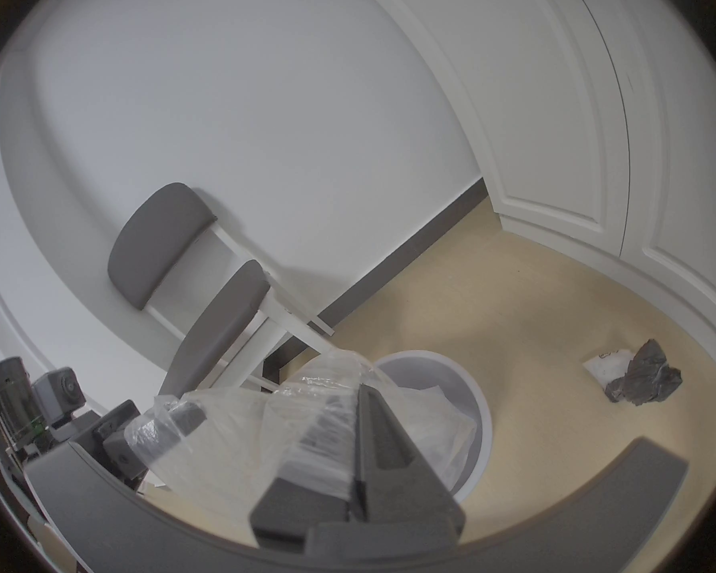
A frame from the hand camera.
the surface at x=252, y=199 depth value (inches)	21.9
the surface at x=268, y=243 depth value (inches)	25.0
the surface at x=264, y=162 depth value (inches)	20.3
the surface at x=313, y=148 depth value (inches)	21.2
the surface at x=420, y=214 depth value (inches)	29.1
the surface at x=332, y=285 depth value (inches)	30.5
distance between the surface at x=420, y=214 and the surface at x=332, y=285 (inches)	16.7
